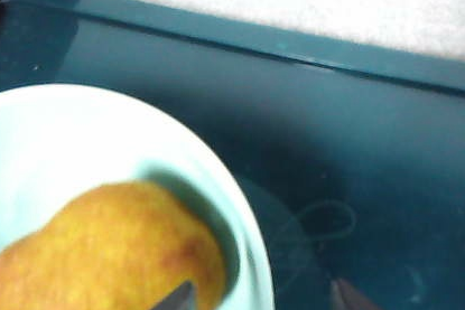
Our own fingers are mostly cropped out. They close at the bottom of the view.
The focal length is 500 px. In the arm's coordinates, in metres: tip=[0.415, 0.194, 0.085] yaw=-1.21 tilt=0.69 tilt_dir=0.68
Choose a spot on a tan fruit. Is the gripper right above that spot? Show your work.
Tan fruit: at (96, 284)
Where the gripper would land: (265, 297)
Error right in the image ≈ -0.046 m
Error up in the image ≈ 0.003 m
Image right, in the arm's axes = (cos(yaw), sin(yaw)) = (cos(-1.21), sin(-1.21)) = (0.353, -0.936)
Image up, in the arm's axes = (-sin(yaw), cos(yaw)) = (0.936, 0.353)
Move = error right × image right + error up × image up = -0.046 × (0.353, -0.936) + 0.003 × (0.936, 0.353) = (-0.013, 0.044) m
New position = tip + move = (0.415, 0.194) + (-0.013, 0.044) = (0.402, 0.238) m
Distance to move = √((-0.013)² + 0.044²) = 0.046 m
Lined up (within 0.02 m)? 0.046 ≥ 0.02, so no
